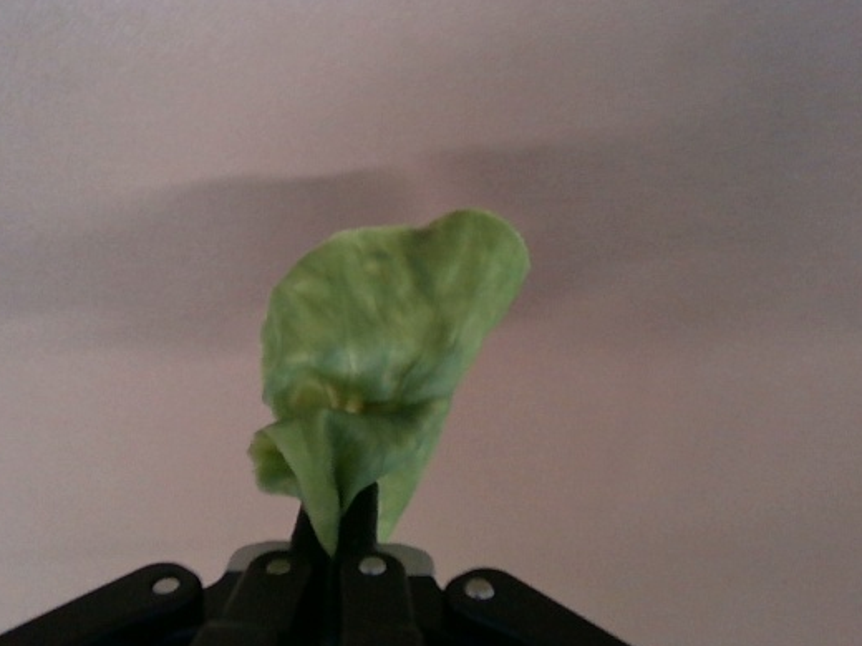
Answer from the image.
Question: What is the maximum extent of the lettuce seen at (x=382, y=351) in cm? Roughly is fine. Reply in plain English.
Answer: Around 8 cm, longest side.

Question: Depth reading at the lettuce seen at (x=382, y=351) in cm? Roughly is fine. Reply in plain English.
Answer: Estimated at 16 cm.

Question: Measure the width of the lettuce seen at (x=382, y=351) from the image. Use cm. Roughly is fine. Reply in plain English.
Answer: About 5 cm across.

